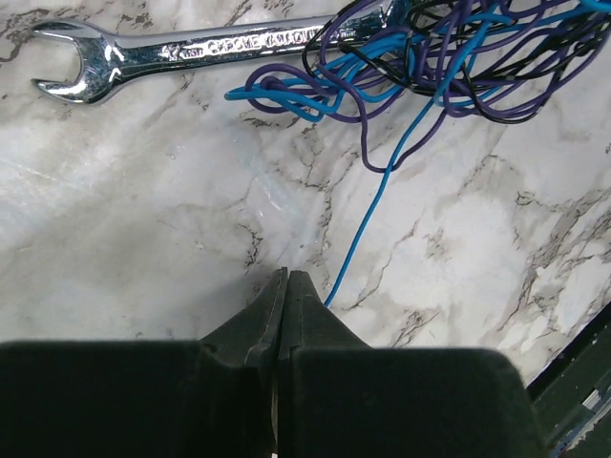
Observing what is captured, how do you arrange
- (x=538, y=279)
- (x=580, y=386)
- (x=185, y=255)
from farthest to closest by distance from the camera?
(x=580, y=386), (x=538, y=279), (x=185, y=255)

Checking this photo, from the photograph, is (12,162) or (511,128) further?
(511,128)

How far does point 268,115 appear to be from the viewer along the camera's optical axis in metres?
0.14

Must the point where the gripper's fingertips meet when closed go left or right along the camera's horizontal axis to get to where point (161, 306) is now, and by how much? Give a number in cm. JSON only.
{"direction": "left", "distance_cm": 5.1}

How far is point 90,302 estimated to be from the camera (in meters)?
0.14

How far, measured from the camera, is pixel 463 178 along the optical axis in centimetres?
18.6

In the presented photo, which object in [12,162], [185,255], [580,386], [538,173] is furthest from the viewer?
[580,386]

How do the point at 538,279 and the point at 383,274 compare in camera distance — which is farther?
the point at 538,279

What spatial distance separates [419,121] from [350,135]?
0.110ft

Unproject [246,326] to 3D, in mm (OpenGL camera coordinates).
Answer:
(-15, -22, -89)

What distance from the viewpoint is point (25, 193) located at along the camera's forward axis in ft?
0.40

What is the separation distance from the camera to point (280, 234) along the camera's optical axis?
0.519ft

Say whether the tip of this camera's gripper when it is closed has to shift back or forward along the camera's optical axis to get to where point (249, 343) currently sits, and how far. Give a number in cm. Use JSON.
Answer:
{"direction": "back", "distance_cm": 7.1}

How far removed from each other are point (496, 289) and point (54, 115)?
22.5cm

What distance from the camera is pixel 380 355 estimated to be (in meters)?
0.03

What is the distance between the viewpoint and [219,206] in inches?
5.75

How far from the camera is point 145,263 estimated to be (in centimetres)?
14.1

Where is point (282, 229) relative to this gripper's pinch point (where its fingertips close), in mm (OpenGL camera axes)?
(-5, 20, -9)

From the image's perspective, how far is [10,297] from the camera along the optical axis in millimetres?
128

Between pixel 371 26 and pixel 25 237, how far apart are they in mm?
147

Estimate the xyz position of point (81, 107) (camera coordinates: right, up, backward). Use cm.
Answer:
(-7.4, 4.1, -12.1)

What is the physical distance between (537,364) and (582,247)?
82 millimetres

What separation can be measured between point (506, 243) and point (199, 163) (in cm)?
17.0

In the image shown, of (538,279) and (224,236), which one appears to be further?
(538,279)

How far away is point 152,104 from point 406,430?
13.2 centimetres

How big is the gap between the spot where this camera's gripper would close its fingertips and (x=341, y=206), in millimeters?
40

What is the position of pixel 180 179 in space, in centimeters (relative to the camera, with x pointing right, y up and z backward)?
(-4.7, 2.0, -13.8)
